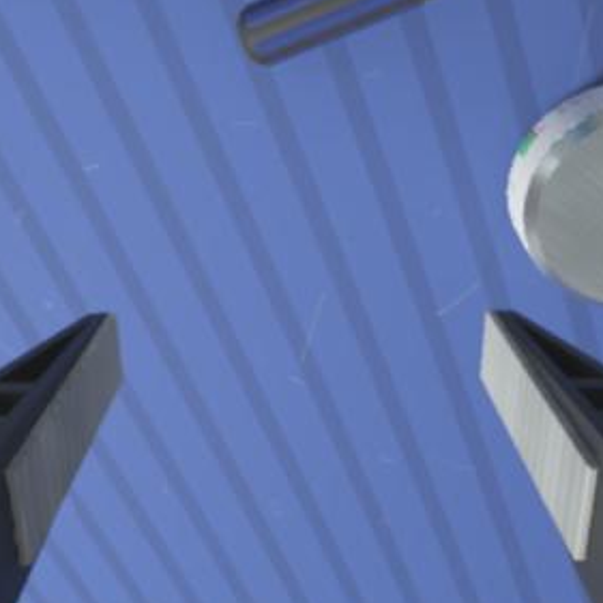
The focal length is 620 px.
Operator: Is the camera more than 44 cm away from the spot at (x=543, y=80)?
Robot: No
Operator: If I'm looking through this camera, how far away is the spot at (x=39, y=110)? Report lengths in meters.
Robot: 0.259 m
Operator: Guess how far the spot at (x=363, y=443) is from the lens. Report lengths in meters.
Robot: 0.336 m
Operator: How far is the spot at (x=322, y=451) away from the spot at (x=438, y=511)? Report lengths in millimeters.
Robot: 73 mm
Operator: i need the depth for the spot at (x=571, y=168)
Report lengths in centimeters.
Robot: 21.7 cm
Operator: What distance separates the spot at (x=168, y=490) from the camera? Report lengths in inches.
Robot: 14.4 in
